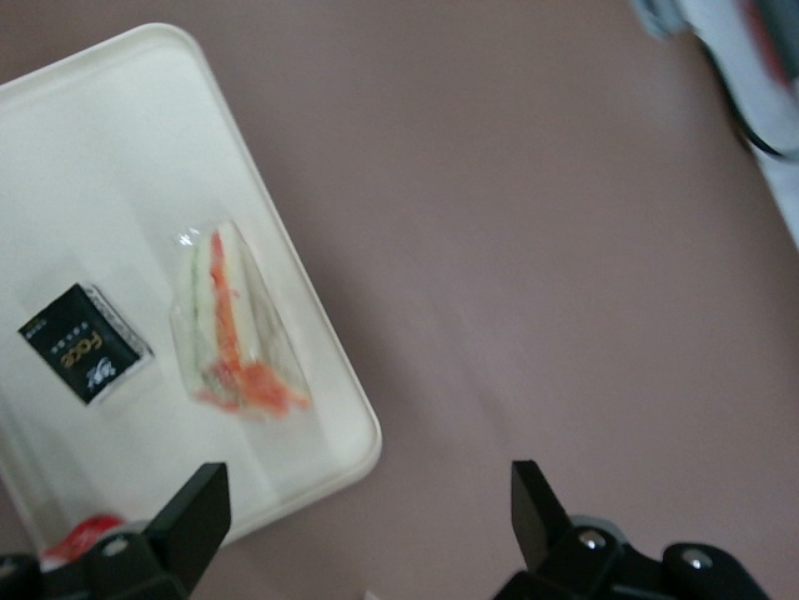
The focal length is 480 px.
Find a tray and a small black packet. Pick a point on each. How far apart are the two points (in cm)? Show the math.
Tray: pixel (122, 150), depth ~ 37.1 cm
Small black packet: pixel (79, 334), depth ~ 34.3 cm
Offset in the image plane ~ 14.2 cm
Depth offset = 37.1 - 34.3 = 2.8 cm
Total distance = sqrt(offset in the image plane**2 + depth offset**2) = sqrt(14.2**2 + 2.8**2) = 14.5 cm
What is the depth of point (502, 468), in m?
0.388
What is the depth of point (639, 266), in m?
0.396
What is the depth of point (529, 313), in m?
0.390
